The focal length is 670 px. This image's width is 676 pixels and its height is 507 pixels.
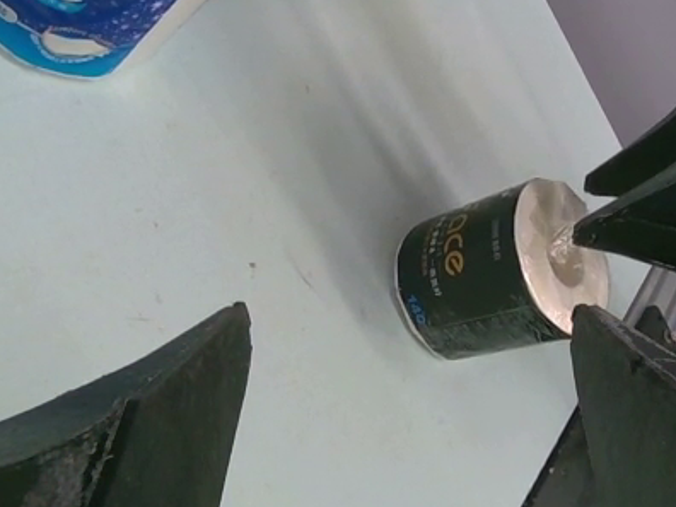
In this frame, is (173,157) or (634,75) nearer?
(173,157)

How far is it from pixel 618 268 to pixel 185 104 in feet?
1.551

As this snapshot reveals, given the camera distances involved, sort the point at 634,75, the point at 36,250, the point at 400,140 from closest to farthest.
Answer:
the point at 36,250, the point at 400,140, the point at 634,75

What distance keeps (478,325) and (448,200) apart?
133 millimetres

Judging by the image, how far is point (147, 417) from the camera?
98 mm

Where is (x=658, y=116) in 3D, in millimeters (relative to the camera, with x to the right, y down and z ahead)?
(390, -167, 770)

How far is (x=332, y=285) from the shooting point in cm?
40.9

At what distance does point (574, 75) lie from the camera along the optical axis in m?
0.709

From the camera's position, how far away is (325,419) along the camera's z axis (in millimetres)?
379

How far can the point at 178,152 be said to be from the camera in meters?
0.367

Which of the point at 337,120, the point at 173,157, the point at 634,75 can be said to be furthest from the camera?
the point at 634,75

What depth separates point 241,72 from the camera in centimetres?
41.0

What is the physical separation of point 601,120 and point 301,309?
500mm

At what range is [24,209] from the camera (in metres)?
0.310

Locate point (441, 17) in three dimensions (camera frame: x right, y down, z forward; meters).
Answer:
(0.090, -0.205, 0.569)

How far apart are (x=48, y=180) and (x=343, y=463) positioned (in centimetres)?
21.1

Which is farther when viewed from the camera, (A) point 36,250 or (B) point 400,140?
(B) point 400,140

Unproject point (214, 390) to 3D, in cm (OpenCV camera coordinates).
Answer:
(-2.3, 2.5, 12.8)

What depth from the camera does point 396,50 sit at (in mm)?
515

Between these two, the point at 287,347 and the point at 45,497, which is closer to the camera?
the point at 45,497

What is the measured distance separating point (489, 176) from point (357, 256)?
0.178 metres

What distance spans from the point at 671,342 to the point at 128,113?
1.822 feet

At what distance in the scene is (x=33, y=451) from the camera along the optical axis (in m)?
0.078
